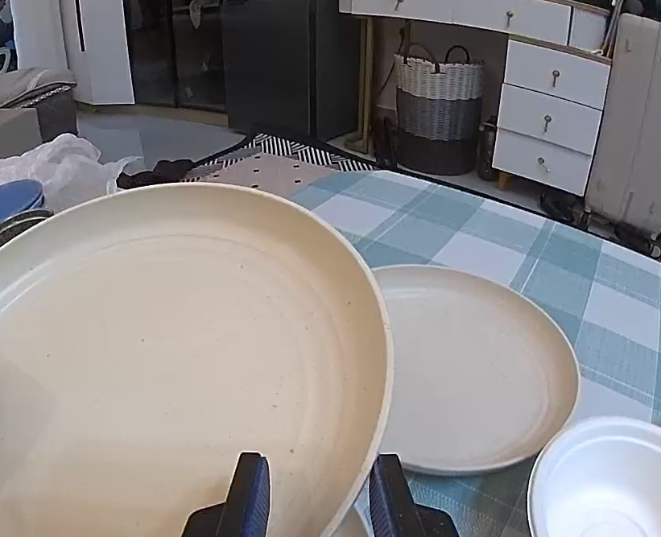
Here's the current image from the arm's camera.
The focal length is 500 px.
> depth of the surface at (340,424)
Report lengths in inches. Tell me briefly.
It's 5.3 inches away.
> Report the depth value at the surface at (526,130). Report lengths in inches. Tell me briefly.
Roughly 67.9 inches from the viewpoint.
> What distance is the surface at (113,172) from the camera at (inches)? Tell me briefly.
About 33.2 inches from the camera.
> What distance is there between the surface at (113,172) and the surface at (505,114) (inches)? Tell me briefly.
It's about 57.2 inches.
> What's the camera-distance offset of the surface at (501,329) beyond the surface at (110,242) (inches)? Tell me briefly.
by 7.7 inches
> What's farther from the viewpoint: the surface at (505,114) or the surface at (79,330)? Tell me briefly.
The surface at (505,114) is the more distant one.
> What's the as-the-crow-flies distance from the surface at (526,130) to the surface at (79,330) (inches)? Tell me briefly.
Straight line: 72.9 inches.
